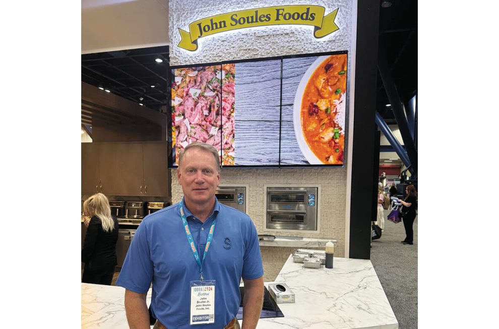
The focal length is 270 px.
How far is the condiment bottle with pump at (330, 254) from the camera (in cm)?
254.5
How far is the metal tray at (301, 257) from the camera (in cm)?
270.3
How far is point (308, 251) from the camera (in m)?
2.836
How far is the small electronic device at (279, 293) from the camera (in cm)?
183.4
